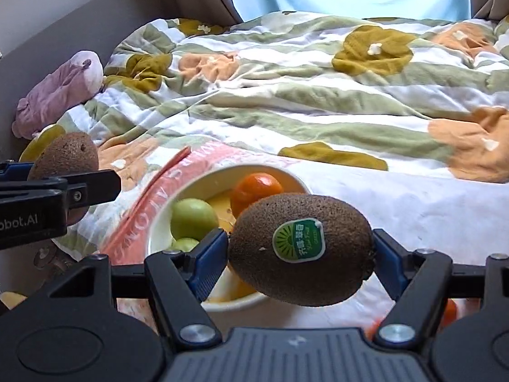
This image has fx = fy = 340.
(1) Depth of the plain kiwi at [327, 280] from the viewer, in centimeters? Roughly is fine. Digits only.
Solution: 11
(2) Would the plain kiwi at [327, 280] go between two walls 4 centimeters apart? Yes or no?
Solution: no
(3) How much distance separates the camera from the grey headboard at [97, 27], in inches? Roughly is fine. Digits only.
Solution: 48
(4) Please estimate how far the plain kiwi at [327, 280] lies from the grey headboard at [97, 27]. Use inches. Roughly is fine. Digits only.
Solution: 60
